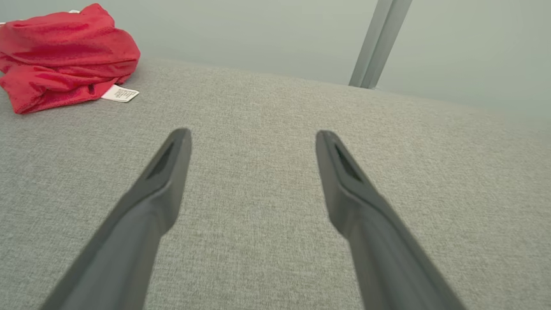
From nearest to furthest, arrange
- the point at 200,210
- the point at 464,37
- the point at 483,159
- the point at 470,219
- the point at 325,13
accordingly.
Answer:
the point at 200,210 < the point at 470,219 < the point at 483,159 < the point at 325,13 < the point at 464,37

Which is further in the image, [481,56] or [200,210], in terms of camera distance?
[481,56]

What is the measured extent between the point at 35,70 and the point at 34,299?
0.730 ft

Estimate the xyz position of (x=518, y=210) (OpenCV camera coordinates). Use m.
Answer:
(0.214, 0.048, 0.300)

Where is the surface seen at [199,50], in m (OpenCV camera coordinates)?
(-0.180, -0.249, 0.704)

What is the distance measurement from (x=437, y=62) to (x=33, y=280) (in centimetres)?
84.8

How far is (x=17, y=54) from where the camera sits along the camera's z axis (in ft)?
0.879

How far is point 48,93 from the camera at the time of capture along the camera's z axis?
0.281 meters

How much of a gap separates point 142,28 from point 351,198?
73.0 cm

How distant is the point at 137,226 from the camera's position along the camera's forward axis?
6.8cm

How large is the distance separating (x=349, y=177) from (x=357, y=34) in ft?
2.292

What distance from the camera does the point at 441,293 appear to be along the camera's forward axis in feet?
0.203

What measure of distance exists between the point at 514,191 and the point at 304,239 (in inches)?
8.98

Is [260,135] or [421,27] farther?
[421,27]

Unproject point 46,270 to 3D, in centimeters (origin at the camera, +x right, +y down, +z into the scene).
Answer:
(-13.4, 6.8, 17.2)

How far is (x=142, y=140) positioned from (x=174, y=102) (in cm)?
7.4

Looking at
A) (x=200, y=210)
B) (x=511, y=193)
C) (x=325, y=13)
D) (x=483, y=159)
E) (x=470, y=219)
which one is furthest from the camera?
(x=325, y=13)

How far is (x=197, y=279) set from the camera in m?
0.190

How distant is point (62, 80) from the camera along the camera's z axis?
10.99 inches

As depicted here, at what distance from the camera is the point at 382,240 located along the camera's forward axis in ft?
0.235

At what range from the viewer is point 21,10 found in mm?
612

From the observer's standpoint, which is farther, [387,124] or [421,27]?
[421,27]

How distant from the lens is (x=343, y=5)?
663 millimetres
